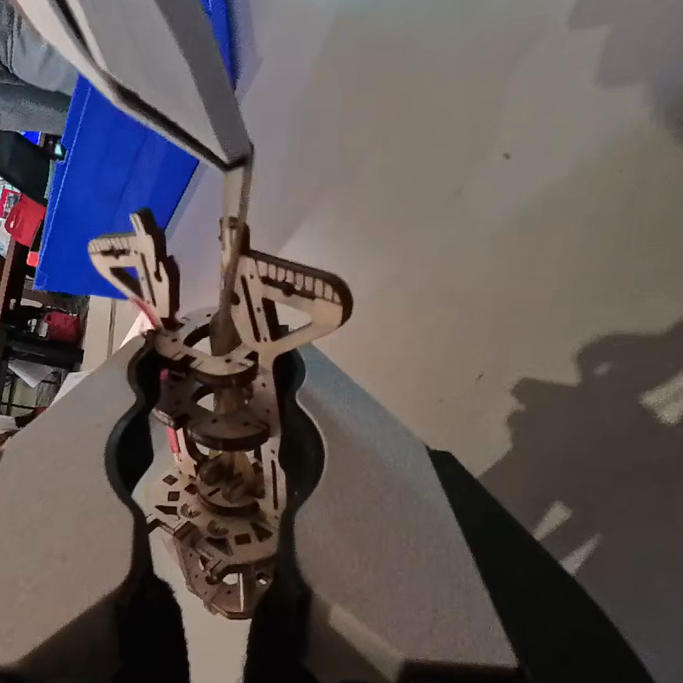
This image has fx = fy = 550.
Tell me the distance from the viewpoint to the surface at (672, 19). Report lengths in centimeters. Just the number. 16
how much farther is the surface at (389, 183) compared to the surface at (378, 636)
Report lengths in centimeters. Just the number. 17
From this vantage point, how far off is the surface at (532, 572), in centimeters? Just the number. 8
Give me the range from the camera to the surface at (526, 301). Report lengths in centimeters. Just the number. 17
The surface at (409, 588) or the surface at (5, 430): which one is nearer the camera? surface at (409, 588)
How far apart, point to point, are the surface at (672, 19) and the surface at (532, 572), in centimeters? Just the number. 14
